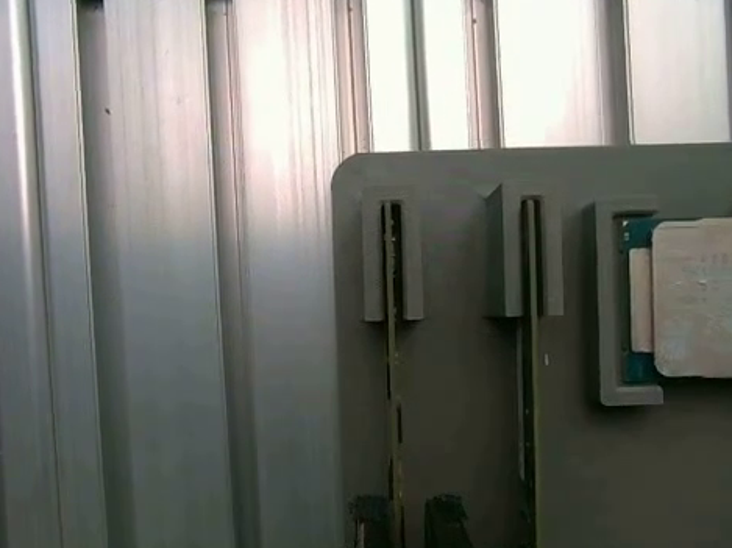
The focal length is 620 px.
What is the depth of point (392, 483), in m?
0.175
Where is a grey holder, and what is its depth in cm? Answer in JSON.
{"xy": [464, 456], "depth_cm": 18.1}
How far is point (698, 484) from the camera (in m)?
0.180
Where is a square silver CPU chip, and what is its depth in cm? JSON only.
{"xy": [721, 297], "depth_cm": 16.6}
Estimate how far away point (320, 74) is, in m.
0.188
